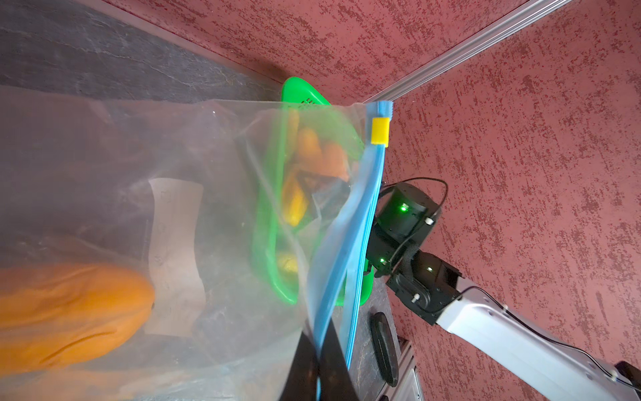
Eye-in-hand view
Question: Along the viewing direction, how far away is the point at 298,379? Answer in centimetres. No need to be exact.
Answer: Approx. 6 cm.

Question: What's the depth to the point at 140,65? Answer in centimetres. No need to be exact.
Answer: Approx. 31 cm.

Question: Looking at this photo, what's the depth of the point at 524,284? Answer in centimetres. No need to be exact.
Answer: Approx. 54 cm.

Question: I'd like the distance from the camera to the point at 530,205. Answer in centimetres. No need to be exact.
Answer: Approx. 53 cm.

Question: Compute the depth of the point at 493,228 in camera coordinates. Answer in centimetres. No need to be exact.
Answer: Approx. 58 cm.

Question: How far does the point at 571,73 lie from the point of view of this shot? Answer in centimetres. No need to be exact.
Answer: Approx. 48 cm.

Question: The point at 479,207 closer than 30 cm to the lens? (Y/N)
Answer: N.

